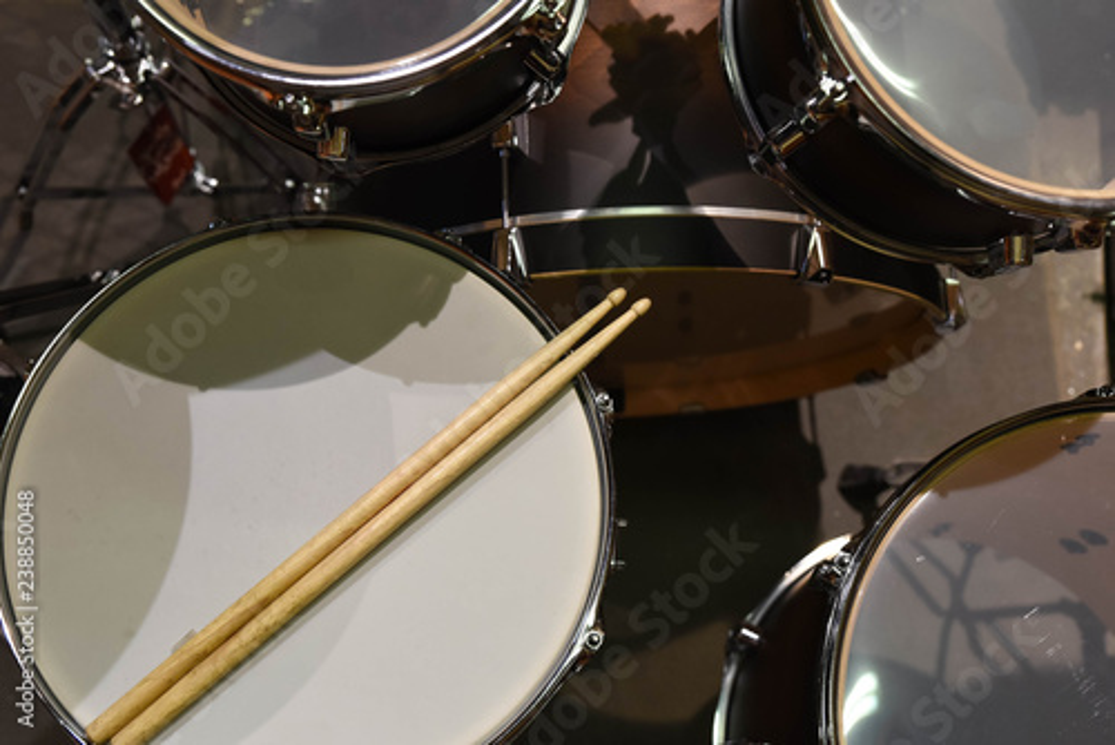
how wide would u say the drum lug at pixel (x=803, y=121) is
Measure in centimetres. 2.1 cm
